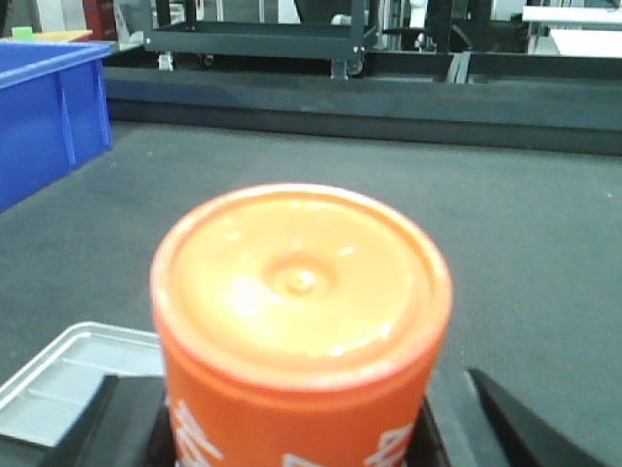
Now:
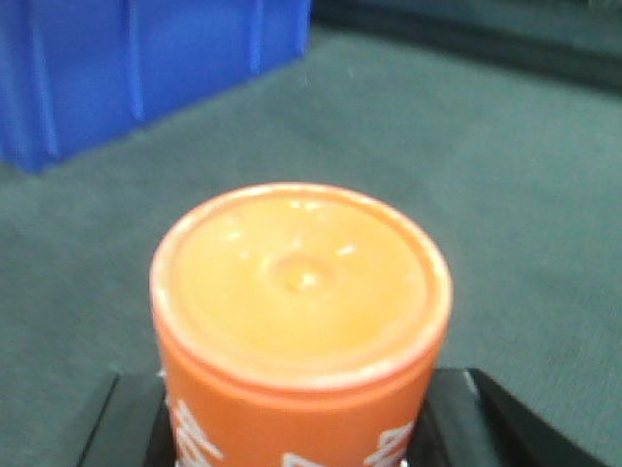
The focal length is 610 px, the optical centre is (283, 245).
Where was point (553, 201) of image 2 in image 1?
hidden
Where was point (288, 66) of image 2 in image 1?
[100, 155]
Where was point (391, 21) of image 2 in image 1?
[175, 111]
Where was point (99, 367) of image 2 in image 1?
[2, 357]
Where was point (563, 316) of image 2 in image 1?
hidden
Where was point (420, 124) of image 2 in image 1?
[203, 179]
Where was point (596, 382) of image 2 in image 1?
hidden
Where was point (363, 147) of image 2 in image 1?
[164, 200]
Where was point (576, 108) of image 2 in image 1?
[310, 151]
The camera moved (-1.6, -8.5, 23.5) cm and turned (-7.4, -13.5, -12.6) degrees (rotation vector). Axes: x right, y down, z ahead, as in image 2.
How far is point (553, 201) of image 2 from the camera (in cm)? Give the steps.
Same point in image 1: hidden, so can't triangulate
Estimated depth ≈ 53.3 cm
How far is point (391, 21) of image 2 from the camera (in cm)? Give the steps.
Same point in image 1: (175, 111)
Lens distortion: small
With the camera's turn undone = (175, 111) rotated by (7.4, 13.5, 12.6) degrees = (359, 22)
Shift in x = 359 − 391 = -32 px
Pixels from centre = 359 − 283 = 76 px
Depth = (focal length × move right − pixels from centre × move ahead) / shift = (610 × (-1.6) − 76 × 23.5) / (-32) = (-976 − 1786) / (-32) = -2762 / (-32) = 86.3 cm
